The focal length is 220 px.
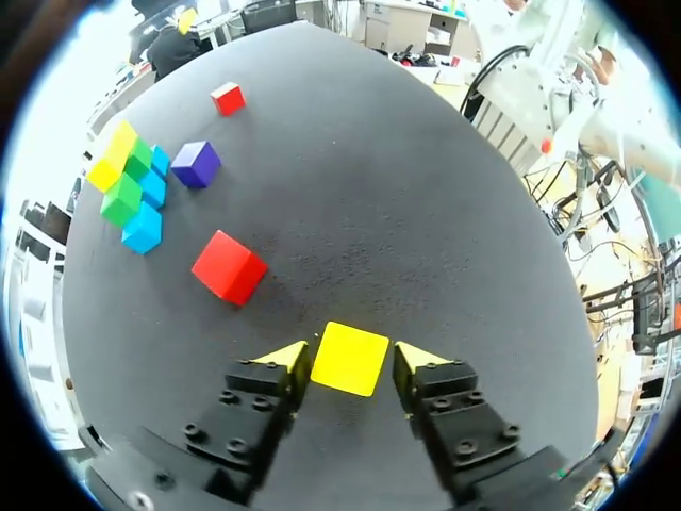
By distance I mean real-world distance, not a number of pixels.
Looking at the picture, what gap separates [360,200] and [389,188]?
2.5 cm

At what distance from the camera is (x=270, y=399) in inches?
2.45

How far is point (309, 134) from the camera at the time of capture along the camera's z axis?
0.581 ft

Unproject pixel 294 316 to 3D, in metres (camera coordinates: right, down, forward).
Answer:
(-0.034, 0.034, 0.130)

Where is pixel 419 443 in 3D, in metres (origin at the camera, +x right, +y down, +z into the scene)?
(0.044, 0.117, 0.102)

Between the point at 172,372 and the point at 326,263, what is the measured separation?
0.147 m

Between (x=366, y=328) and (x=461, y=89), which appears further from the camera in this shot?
(x=461, y=89)

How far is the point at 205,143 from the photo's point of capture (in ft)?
0.461

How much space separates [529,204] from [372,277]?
0.554ft

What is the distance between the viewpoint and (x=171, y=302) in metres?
0.129

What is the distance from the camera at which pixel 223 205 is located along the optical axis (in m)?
0.154

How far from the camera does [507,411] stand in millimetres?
104

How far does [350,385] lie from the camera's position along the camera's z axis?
0.090m

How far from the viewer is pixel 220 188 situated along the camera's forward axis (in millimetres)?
160

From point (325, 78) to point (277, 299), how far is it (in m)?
0.271

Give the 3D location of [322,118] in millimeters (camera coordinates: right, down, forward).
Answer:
(-27, -137, 185)

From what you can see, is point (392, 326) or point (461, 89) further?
point (461, 89)

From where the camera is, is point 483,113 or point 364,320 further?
point 483,113

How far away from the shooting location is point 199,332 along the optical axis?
0.124 meters

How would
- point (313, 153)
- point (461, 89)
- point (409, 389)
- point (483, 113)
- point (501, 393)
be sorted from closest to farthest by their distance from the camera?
1. point (409, 389)
2. point (501, 393)
3. point (313, 153)
4. point (483, 113)
5. point (461, 89)

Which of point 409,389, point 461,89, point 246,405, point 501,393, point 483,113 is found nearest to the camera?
point 246,405

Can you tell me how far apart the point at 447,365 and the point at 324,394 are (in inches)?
3.00

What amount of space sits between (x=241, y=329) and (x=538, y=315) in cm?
21.8
